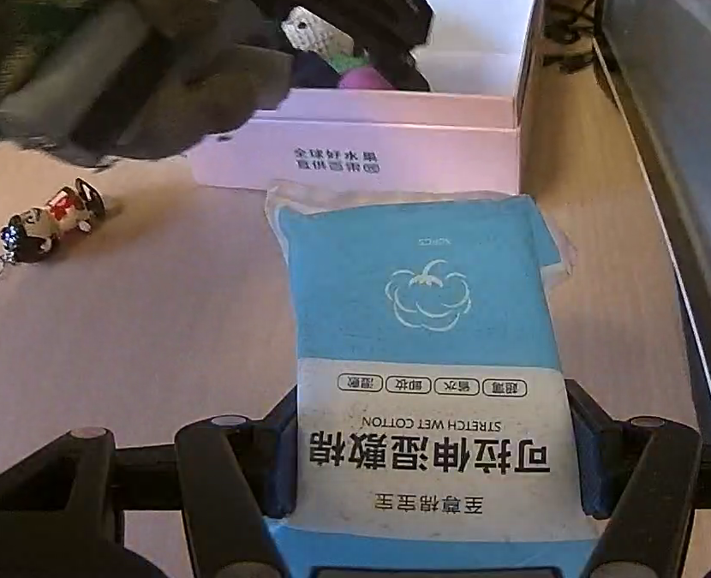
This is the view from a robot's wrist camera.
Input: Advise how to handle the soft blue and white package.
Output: Grip its sides gently without crushing it.
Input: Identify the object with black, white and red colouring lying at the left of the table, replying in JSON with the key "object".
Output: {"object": "small figurine keychain"}
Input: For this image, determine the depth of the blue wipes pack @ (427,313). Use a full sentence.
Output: The distance between the lens and the blue wipes pack @ (427,313) is 11.8 cm.
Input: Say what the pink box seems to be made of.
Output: Cardboard
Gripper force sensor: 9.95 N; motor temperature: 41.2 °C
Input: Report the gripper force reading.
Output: The gripper force reading is 9.95 N.
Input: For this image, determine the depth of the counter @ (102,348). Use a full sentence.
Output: The depth of the counter @ (102,348) is 31.3 cm.
